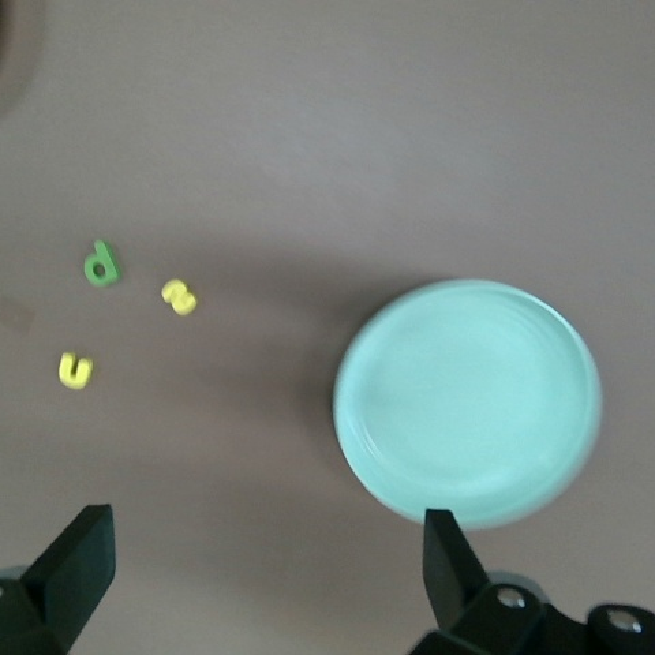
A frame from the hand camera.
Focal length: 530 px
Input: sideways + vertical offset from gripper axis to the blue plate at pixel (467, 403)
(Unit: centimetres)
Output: 13.9 centimeters to the right, then 2.8 centimeters down
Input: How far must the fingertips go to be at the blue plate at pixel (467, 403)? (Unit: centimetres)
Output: Roughly 28.9 centimeters
